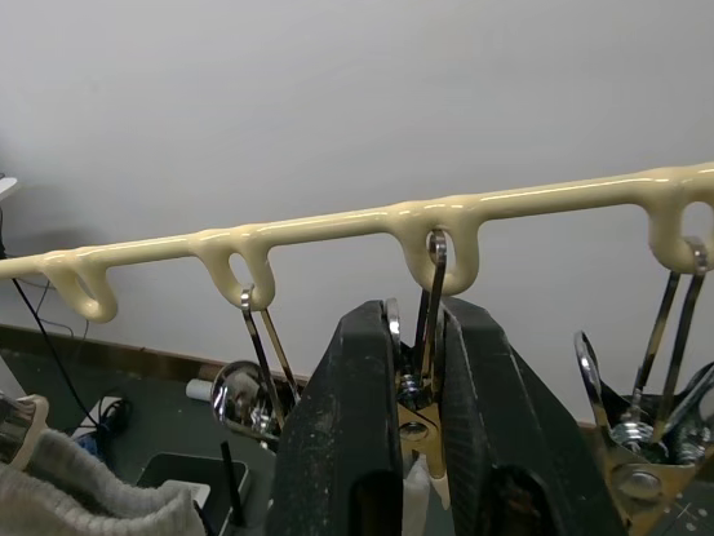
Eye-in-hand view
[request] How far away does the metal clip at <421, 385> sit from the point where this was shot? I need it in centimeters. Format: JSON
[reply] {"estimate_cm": 9.6}
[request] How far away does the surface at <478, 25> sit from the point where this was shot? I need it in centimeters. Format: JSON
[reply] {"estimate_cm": 60.4}
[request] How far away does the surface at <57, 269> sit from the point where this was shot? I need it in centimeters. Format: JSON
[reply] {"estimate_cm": 11.5}
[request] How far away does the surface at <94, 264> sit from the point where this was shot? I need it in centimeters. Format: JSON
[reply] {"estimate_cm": 11.4}
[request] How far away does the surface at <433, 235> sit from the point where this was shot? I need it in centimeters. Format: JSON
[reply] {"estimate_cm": 9.0}
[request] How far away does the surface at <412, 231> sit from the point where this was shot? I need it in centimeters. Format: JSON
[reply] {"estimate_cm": 8.9}
